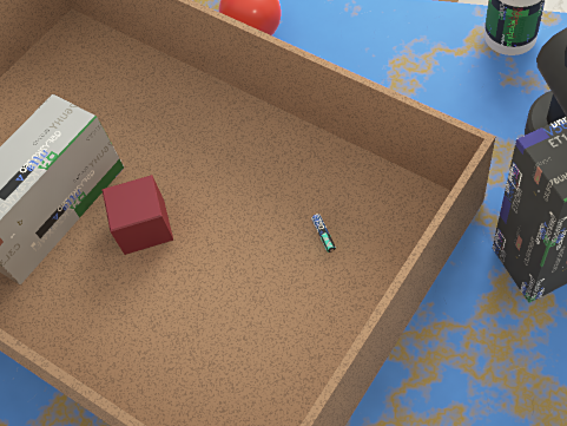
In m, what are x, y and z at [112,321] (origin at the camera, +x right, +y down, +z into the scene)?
(-0.173, 0.110, 0.840)

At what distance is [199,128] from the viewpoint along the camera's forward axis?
953mm

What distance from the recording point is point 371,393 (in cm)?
77.2

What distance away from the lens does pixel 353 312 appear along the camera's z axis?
0.813 m

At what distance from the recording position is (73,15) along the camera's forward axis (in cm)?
106.9

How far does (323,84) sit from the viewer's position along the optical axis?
0.855 m

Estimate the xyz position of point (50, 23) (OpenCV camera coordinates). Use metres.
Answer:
(-0.296, -0.242, 1.056)

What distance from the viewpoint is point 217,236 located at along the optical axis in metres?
0.876

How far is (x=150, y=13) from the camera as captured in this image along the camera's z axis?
960mm

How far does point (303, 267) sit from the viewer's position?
84.5cm

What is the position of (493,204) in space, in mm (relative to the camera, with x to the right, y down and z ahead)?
(227, -9, 859)

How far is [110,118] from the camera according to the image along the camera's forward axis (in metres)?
0.975
